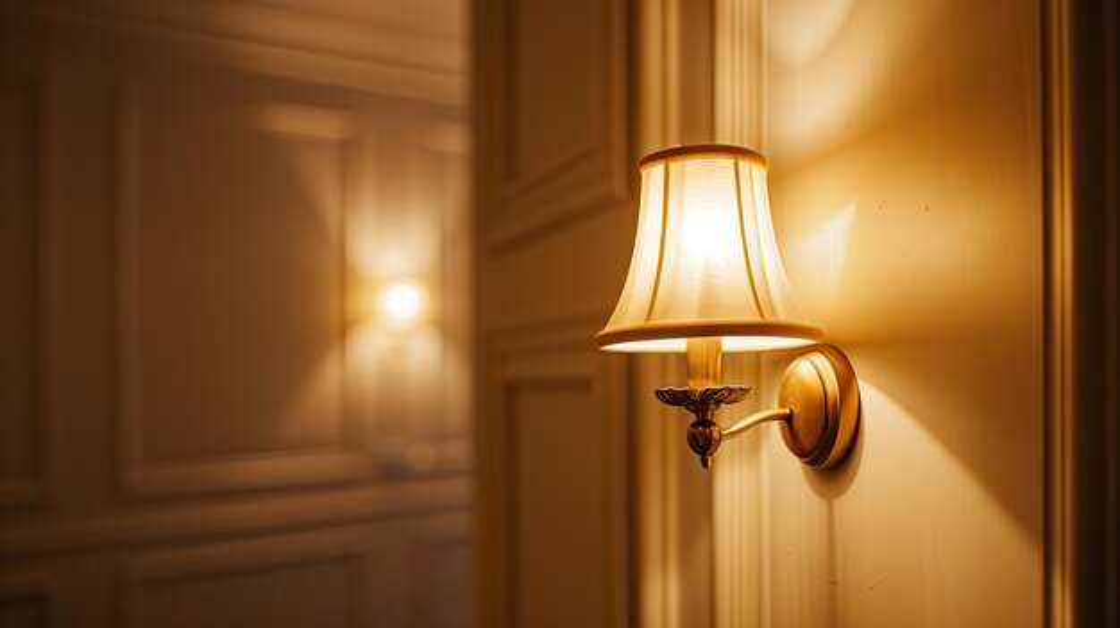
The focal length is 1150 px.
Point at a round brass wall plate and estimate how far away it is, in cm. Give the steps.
Location: (820, 407)
Edge pixels: (820, 346), (822, 467)
Span in the image = √((822 − 820)² + (467 − 346)²) = 121 px
Actual span ≈ 9.1 cm
Depth = focal length × actual span / span in the image = 1150 × 9.1 / 121 = 86.5 cm
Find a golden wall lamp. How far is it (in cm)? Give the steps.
Location: (729, 303)
Edge pixels: (653, 156), (807, 464)
Span in the image = √((807 − 653)² + (464 − 156)²) = 344 px
Actual span ≈ 23.6 cm
Depth = focal length × actual span / span in the image = 1150 × 23.6 / 344 = 78.9 cm
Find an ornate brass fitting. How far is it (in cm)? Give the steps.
Location: (797, 410)
Edge pixels: (653, 392), (857, 412)
Span in the image = √((857 − 653)² + (412 − 392)²) = 205 px
Actual span ≈ 15.3 cm
Depth = focal length × actual span / span in the image = 1150 × 15.3 / 205 = 85.8 cm
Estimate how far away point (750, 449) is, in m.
0.955
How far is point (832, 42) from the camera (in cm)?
88.3
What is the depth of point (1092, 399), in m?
0.680
